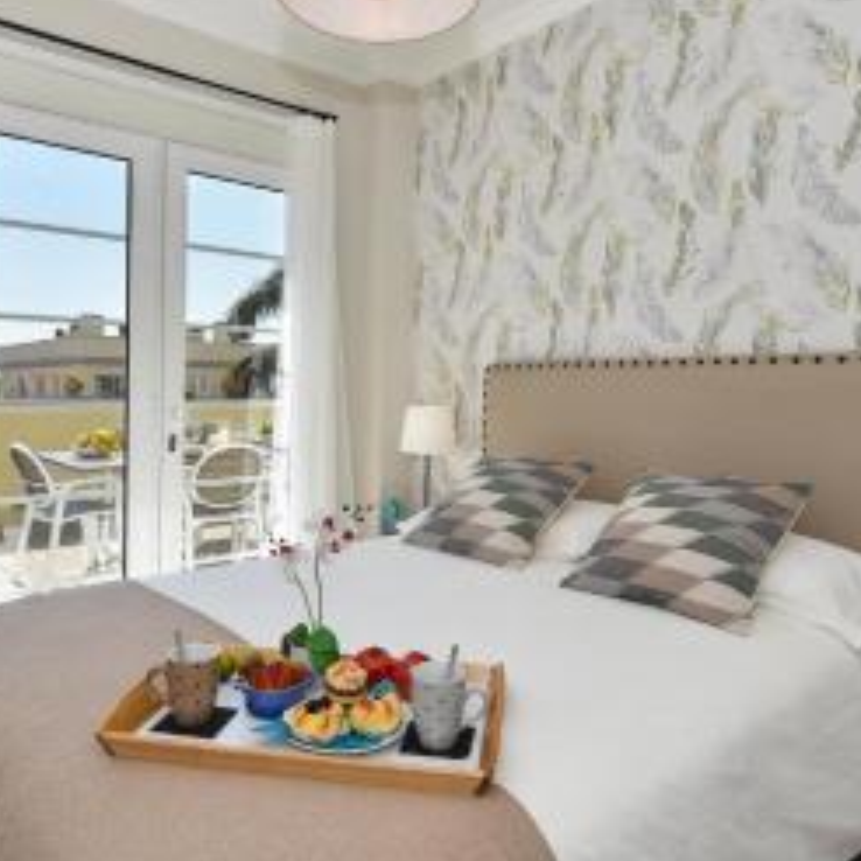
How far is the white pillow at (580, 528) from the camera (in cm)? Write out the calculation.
Edge pixels: (533, 559), (617, 504)
Actual size: about 32.3 cm
Size in pixels = sqrt((617 - 533)^2 + (559 - 504)^2) = 100 px
Focal length: about 810 px
Depth = focal length * actual size / size in pixels = 810 * 32.3 / 100 = 261.6 cm
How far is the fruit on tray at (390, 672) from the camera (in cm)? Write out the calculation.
Edge pixels: (352, 655), (414, 677)
Actual size: about 11.8 cm
Size in pixels = sqrt((414 - 352)^2 + (677 - 655)^2) = 66 px
Depth = focal length * actual size / size in pixels = 810 * 11.8 / 66 = 144.8 cm
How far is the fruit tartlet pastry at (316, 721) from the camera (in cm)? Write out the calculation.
Edge pixels: (284, 721), (348, 721)
Actual size: about 10.3 cm
Size in pixels = 348 - 284 = 64 px
Depth = focal length * actual size / size in pixels = 810 * 10.3 / 64 = 130.4 cm
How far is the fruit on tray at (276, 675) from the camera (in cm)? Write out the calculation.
Edge pixels: (243, 679), (310, 672)
Actual size: about 12.0 cm
Size in pixels = sqrt((310 - 243)^2 + (679 - 672)^2) = 67 px
Depth = focal length * actual size / size in pixels = 810 * 12.0 / 67 = 145.1 cm
